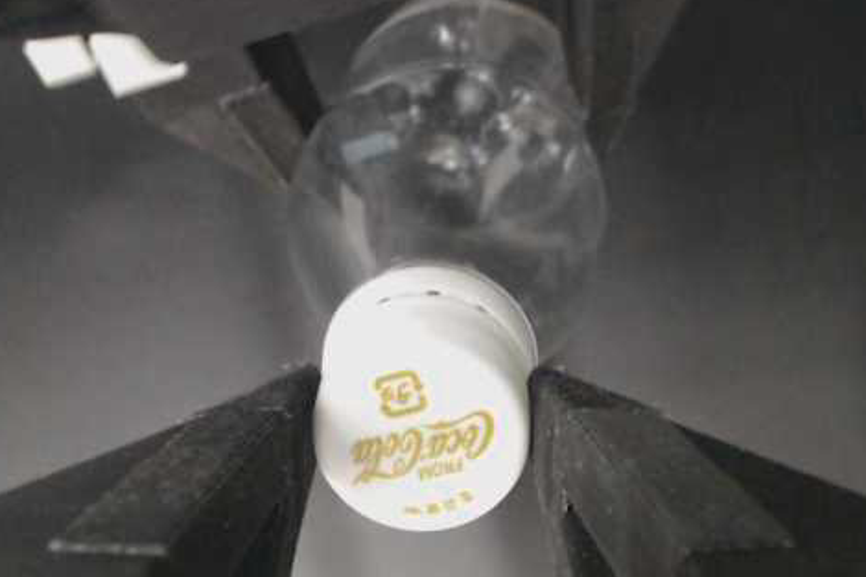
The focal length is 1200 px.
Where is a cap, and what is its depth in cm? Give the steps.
Position in the image: (430, 354)
Edge pixels: (410, 530), (438, 266)
Span in the image = √((438 − 410)² + (530 − 266)²) = 265 px
Physical span ≈ 3.6 cm
Distance = focal length × physical span ÷ span in the image = 1200 × 3.6 ÷ 265 = 16.3 cm
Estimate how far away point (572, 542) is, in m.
0.14
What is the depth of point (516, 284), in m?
0.20
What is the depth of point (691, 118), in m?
0.32
